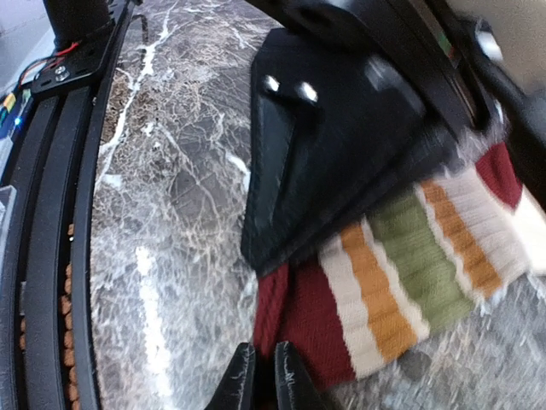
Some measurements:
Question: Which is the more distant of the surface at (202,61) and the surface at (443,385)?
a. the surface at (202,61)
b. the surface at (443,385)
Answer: a

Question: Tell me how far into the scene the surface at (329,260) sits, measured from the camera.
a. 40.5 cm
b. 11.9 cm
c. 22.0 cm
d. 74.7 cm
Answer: b

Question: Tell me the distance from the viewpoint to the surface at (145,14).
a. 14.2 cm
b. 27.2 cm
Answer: b

